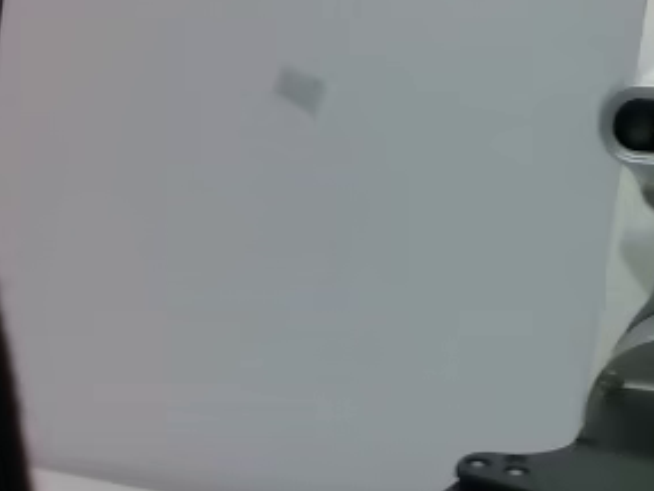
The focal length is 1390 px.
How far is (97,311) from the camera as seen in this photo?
89.7cm

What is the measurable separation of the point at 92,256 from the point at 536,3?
1.050ft

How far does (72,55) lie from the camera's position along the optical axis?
89.1 centimetres

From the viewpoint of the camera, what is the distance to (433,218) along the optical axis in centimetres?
87.0

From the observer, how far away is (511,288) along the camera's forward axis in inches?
34.07

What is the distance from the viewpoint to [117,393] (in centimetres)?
89.8

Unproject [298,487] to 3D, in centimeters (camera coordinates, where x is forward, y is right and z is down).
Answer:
(88.7, -1.8, 15.4)

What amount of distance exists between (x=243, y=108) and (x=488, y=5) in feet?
0.54

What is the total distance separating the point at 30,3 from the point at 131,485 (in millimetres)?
310

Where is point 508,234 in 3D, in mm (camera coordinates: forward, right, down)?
(864, 113, -7)

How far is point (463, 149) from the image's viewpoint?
34.07 inches

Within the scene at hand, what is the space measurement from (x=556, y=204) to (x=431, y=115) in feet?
0.32

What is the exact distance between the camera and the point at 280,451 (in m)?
0.89

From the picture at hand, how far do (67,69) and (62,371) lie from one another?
190mm

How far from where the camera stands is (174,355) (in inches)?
35.17

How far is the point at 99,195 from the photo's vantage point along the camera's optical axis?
894mm

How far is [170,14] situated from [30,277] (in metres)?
0.19

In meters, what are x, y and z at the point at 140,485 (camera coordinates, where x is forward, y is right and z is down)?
(0.902, -0.118, 0.154)
